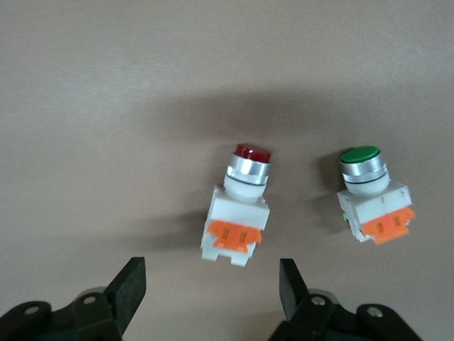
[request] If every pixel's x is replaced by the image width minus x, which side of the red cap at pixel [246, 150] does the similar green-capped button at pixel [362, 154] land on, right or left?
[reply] left
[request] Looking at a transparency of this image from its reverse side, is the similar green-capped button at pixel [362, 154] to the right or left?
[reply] left
